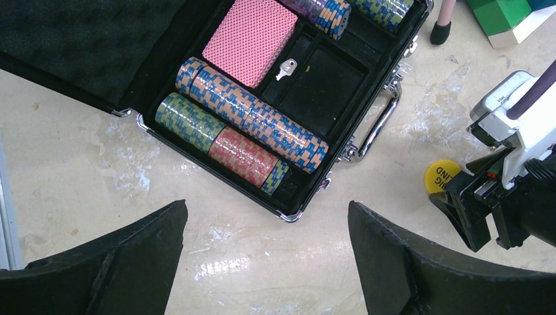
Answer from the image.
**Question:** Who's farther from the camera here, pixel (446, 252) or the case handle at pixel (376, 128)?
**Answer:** case handle at pixel (376, 128)

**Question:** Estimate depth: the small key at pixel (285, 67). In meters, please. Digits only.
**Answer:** 0.332

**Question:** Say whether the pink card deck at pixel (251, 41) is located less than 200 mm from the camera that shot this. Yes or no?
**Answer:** No.

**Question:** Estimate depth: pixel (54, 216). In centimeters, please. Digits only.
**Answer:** 33.0

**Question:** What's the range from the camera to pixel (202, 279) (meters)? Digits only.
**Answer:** 0.340

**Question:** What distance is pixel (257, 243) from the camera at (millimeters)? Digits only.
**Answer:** 342

